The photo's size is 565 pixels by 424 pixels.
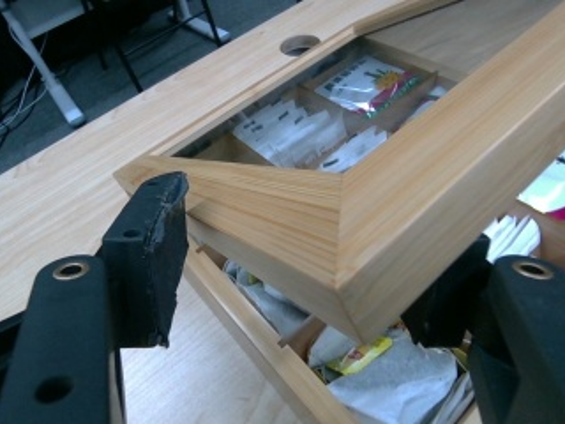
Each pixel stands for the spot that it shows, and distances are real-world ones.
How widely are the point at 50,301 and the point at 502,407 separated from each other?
0.261 feet

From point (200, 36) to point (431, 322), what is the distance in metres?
2.10

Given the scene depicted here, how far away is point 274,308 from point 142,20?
233.2cm

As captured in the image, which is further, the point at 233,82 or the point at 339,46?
the point at 233,82

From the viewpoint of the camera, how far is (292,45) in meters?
0.47

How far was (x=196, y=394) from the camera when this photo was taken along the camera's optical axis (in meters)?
0.23

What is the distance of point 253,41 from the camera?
1.616 ft

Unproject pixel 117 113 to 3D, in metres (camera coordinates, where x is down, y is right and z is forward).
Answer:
(-0.114, -0.192, 0.430)

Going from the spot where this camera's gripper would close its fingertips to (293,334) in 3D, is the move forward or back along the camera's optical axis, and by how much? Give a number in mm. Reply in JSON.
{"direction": "forward", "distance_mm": 65}

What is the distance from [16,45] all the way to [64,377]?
2.20 metres

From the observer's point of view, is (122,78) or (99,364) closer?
(99,364)

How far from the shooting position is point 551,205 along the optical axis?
0.21m

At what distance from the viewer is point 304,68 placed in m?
0.30

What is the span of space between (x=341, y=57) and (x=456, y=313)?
0.27 metres

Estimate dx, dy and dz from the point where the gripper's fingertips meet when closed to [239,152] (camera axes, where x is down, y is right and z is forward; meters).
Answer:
(-0.043, -0.031, 0.150)

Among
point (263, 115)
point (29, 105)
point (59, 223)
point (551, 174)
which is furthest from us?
point (29, 105)

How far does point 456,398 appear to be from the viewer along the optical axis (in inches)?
6.72

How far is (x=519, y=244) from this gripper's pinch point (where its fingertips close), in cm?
14.5

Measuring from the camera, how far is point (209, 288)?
193 millimetres

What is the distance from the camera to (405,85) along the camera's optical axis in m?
0.28

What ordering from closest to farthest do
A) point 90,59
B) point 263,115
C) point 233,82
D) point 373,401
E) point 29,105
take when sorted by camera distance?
1. point 373,401
2. point 263,115
3. point 233,82
4. point 29,105
5. point 90,59

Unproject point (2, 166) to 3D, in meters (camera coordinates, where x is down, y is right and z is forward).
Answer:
(-0.183, -1.136, 1.459)

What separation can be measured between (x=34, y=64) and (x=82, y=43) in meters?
0.36

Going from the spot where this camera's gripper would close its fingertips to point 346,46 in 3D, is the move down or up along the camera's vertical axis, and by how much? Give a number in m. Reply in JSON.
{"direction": "up", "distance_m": 0.135}

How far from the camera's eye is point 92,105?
1.66 meters

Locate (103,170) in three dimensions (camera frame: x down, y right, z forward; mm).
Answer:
(-42, -180, 371)

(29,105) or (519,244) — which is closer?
(519,244)
